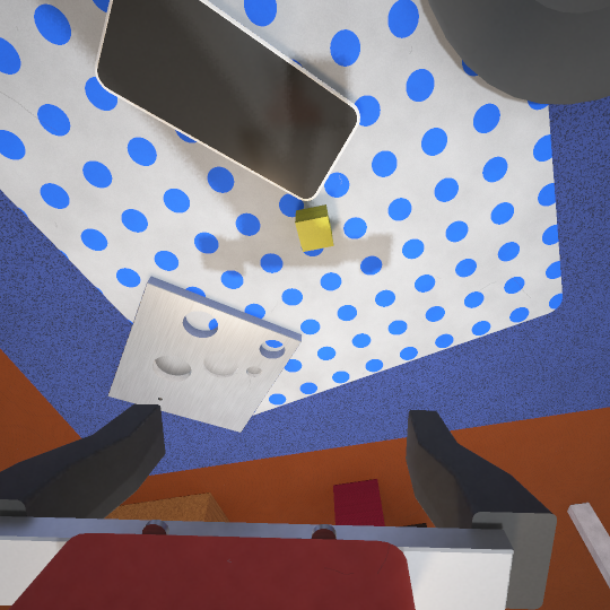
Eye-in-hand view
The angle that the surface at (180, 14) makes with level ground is 0°.
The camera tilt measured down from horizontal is 55°.
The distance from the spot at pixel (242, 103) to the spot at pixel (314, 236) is 9 centimeters.
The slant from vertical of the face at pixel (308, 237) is 90°.
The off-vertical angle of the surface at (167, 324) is 90°.
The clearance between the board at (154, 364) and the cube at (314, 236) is 9 centimeters.
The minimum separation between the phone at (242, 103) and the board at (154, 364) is 11 centimeters.
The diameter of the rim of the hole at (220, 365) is 3 centimeters.
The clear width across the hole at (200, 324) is 3 centimeters.
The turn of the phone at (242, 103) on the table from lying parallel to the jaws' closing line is 32°.
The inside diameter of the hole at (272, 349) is 2 centimeters.
